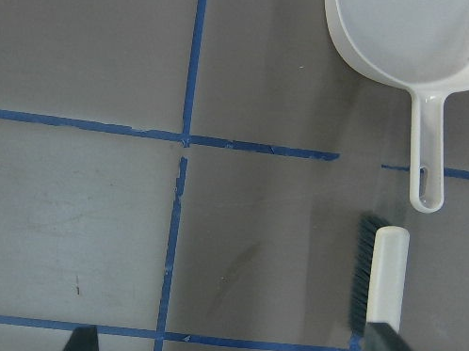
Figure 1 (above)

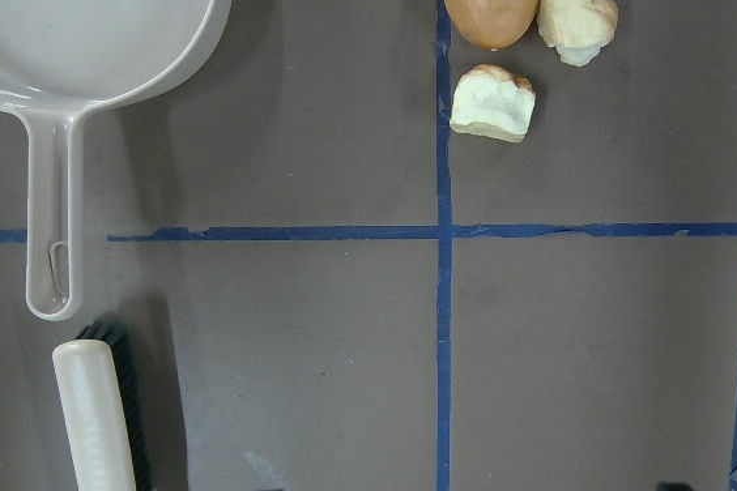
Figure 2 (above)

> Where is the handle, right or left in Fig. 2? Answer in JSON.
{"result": "left"}
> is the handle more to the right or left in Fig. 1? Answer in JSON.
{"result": "right"}
